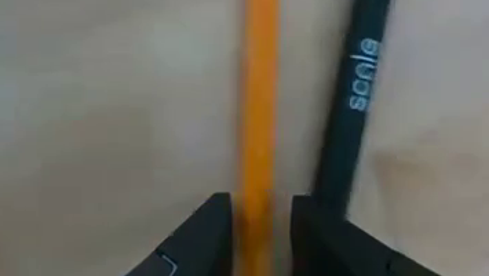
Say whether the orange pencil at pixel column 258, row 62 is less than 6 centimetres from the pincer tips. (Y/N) Y
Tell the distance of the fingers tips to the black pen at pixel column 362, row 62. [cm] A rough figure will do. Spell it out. Four centimetres
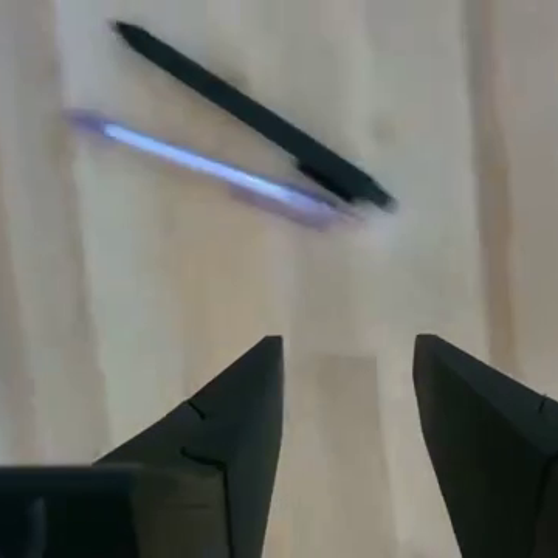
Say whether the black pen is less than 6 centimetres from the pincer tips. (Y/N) N
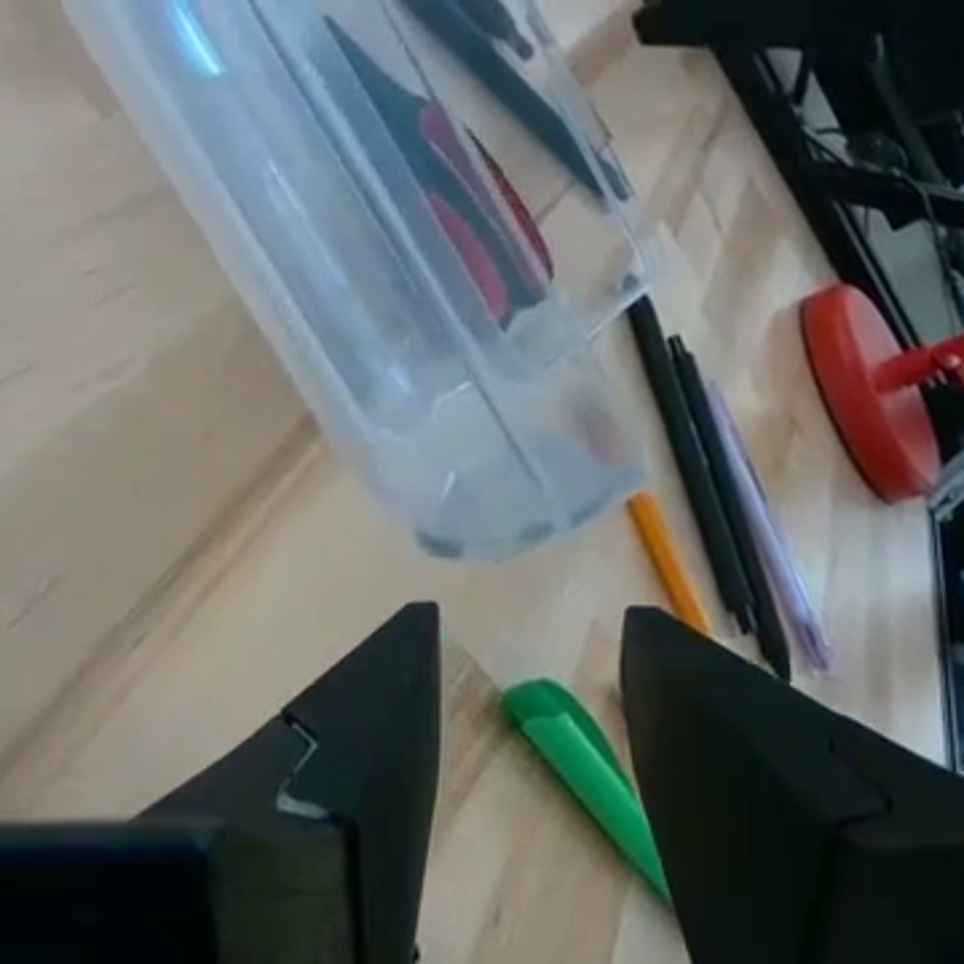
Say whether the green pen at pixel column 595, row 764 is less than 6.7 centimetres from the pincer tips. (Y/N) N
